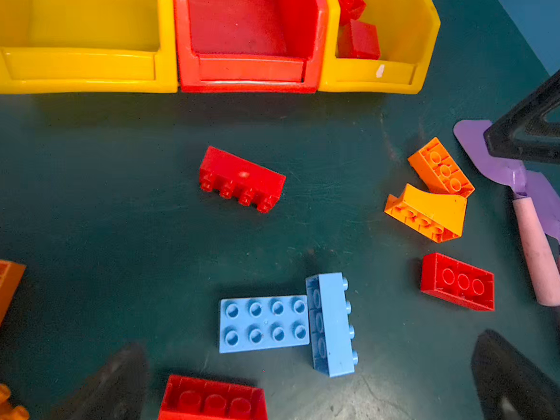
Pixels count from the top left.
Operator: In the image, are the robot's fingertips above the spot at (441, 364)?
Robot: Yes.
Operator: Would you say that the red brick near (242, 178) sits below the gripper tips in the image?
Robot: No.
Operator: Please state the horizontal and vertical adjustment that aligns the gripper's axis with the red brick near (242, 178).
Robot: Shift 4 cm to the left and 3 cm down.
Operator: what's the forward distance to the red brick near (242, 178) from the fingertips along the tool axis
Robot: It's 15 cm.
